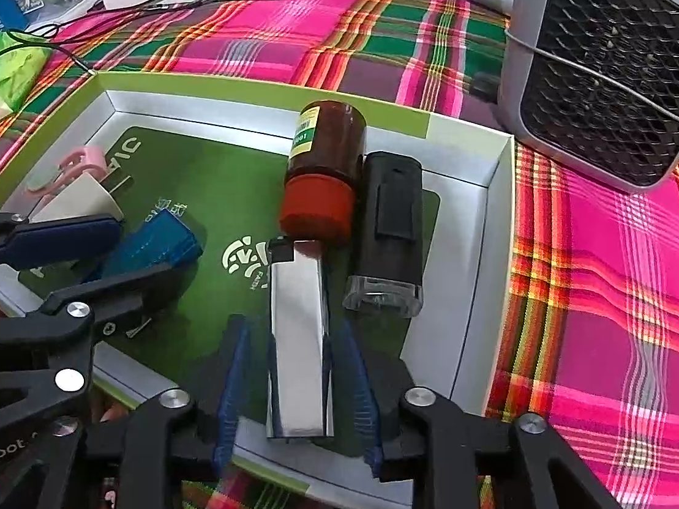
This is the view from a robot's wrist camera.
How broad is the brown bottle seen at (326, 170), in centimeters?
About 2.8 cm across.

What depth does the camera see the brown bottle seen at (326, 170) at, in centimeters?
Approximately 13.9 cm.

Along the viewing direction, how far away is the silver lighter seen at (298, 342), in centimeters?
The silver lighter seen at (298, 342) sits about 12.5 cm away.

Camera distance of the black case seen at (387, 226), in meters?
Maybe 0.130 m.

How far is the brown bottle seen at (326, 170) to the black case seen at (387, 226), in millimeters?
Roughly 31 mm.

